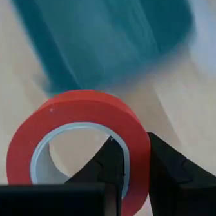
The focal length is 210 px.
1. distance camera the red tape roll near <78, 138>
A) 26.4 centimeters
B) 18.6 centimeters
A
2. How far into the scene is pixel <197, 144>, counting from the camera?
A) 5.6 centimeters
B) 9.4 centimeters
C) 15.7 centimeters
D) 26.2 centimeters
D
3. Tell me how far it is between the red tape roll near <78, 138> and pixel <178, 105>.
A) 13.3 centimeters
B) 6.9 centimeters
A
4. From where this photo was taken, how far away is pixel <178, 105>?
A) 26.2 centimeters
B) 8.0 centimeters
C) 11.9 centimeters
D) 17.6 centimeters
A
